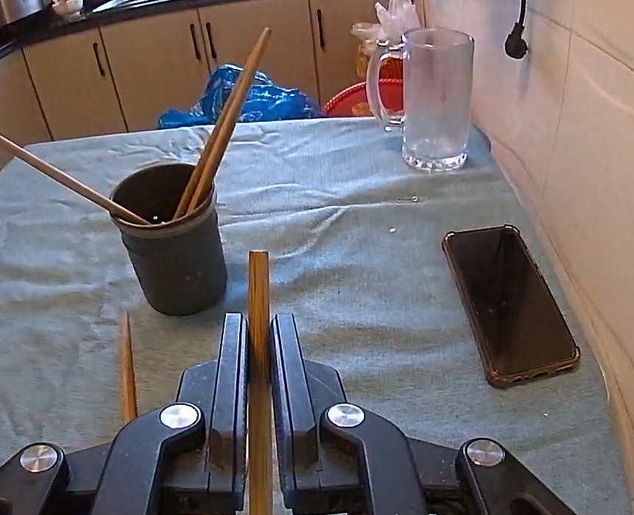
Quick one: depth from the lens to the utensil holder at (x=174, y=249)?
The range from the camera to the utensil holder at (x=174, y=249) is 31.2cm.

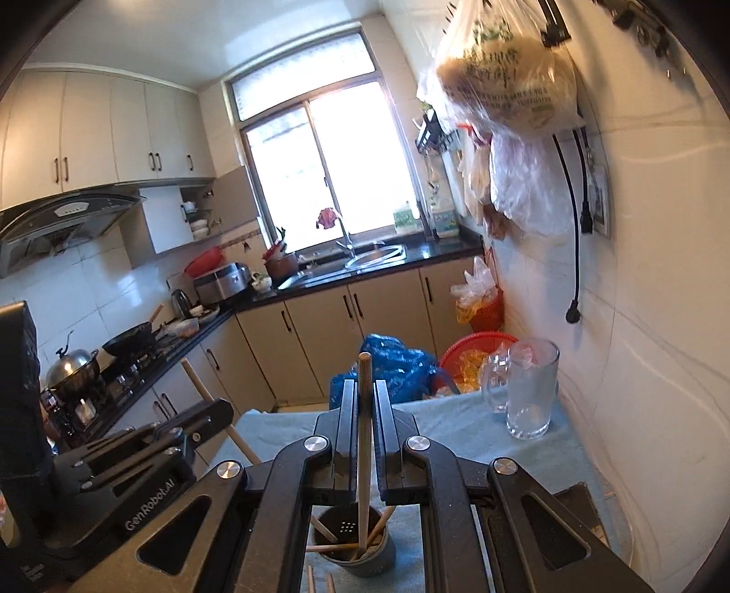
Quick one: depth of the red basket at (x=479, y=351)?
The range from the camera to the red basket at (x=479, y=351) is 87.6cm.

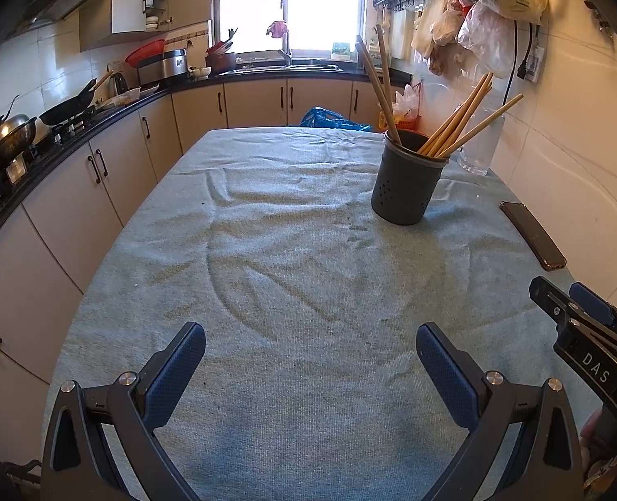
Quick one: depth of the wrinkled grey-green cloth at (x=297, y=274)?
The range from the camera to the wrinkled grey-green cloth at (x=297, y=274) is 24.1cm.

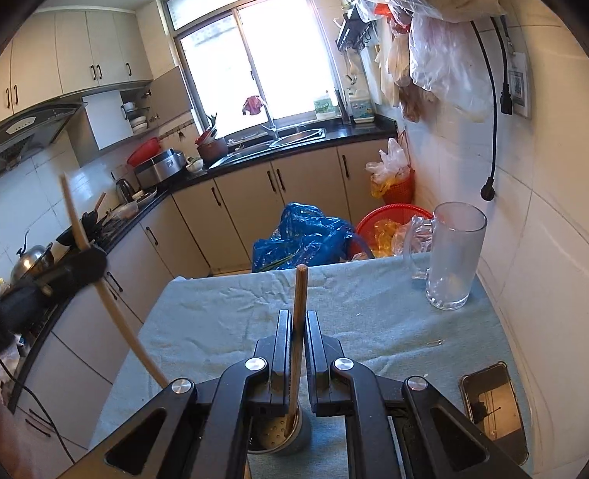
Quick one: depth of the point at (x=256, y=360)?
The range from the camera to the point at (x=256, y=360) is 7.9cm.

